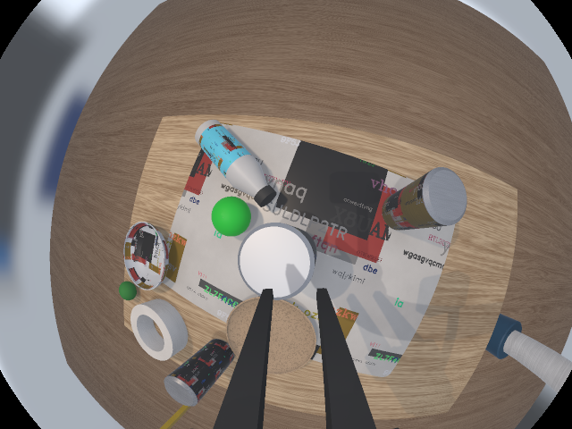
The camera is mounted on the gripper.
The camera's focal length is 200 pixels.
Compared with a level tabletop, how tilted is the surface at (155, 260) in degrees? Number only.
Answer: 0
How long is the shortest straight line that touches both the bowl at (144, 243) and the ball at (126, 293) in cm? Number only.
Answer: 3
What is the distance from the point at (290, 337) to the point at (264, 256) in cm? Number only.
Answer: 17
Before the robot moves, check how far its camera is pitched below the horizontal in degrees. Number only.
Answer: 79
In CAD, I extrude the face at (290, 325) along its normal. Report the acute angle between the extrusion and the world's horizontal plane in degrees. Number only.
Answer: 90
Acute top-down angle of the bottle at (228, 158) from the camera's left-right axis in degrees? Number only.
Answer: 48
